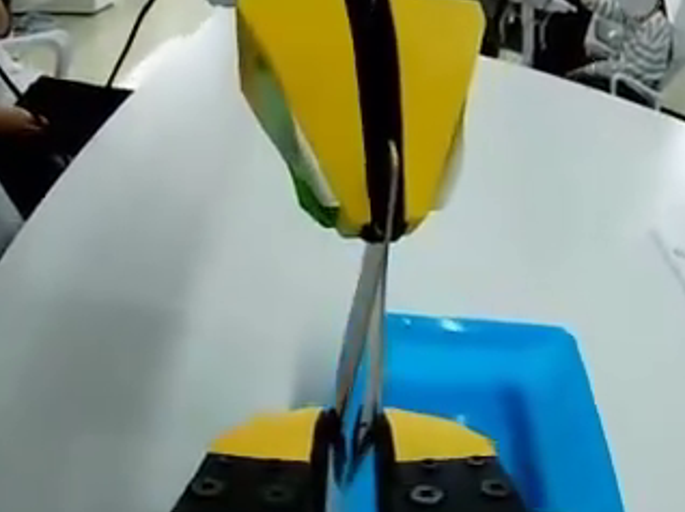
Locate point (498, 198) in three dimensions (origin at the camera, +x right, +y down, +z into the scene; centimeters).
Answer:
(14.4, -5.1, 40.0)

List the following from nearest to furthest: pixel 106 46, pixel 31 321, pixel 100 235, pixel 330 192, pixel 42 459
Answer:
pixel 330 192
pixel 42 459
pixel 31 321
pixel 100 235
pixel 106 46

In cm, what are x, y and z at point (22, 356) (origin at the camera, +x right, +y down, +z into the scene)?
(-18.1, 6.2, 20.9)

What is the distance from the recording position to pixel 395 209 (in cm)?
7.6

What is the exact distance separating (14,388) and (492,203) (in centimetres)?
39.1

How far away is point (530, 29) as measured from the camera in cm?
198.2

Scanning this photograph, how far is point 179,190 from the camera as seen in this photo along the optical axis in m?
0.33

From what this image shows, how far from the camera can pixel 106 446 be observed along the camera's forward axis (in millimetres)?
190

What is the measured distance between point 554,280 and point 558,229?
0.243ft

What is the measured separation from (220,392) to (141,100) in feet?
1.10

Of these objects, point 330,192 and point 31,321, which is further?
point 31,321

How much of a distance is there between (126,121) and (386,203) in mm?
398

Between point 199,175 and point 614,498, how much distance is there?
1.156ft

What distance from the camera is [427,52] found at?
77 mm

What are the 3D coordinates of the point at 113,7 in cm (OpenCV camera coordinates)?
(-178.3, -184.5, 278.1)

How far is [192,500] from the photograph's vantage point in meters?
0.07

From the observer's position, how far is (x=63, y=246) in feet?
0.89

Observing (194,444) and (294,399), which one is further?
(294,399)

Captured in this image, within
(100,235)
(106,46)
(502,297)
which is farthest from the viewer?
(106,46)

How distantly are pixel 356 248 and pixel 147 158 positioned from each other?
0.637 feet

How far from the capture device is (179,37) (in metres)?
2.40

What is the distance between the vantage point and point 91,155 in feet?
1.13
